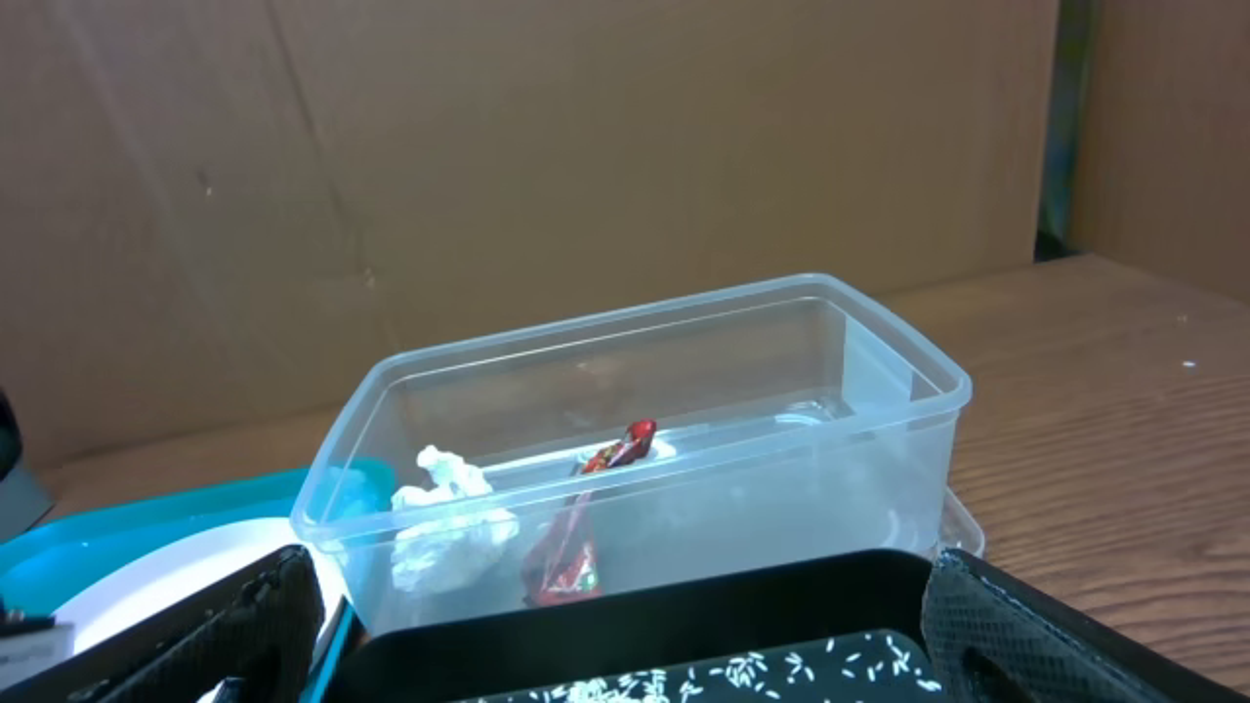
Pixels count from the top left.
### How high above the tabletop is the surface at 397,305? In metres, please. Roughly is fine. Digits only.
0.09

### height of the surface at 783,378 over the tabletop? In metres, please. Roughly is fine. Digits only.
0.03

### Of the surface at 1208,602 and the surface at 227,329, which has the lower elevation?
surface at 1208,602

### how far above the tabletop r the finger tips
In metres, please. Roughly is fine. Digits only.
0.19

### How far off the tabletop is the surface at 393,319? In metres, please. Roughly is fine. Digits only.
0.08

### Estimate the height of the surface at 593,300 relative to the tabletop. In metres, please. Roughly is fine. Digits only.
0.05

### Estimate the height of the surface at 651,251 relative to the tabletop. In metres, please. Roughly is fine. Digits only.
0.09

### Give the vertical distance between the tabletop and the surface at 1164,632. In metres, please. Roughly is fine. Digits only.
0.00

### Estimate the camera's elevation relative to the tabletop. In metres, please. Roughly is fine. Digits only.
0.26

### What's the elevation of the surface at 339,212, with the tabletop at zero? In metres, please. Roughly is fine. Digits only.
0.18

